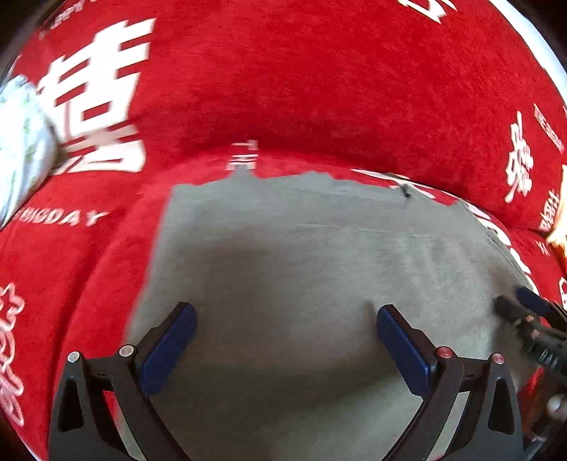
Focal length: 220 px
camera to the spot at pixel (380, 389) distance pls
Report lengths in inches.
3.8 in
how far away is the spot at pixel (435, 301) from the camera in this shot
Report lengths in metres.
0.146 m
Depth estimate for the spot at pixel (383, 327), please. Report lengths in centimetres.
10.6 cm
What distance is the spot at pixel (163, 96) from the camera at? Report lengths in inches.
8.3 in
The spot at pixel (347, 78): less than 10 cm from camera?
no
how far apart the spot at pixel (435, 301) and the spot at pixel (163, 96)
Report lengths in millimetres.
383 mm
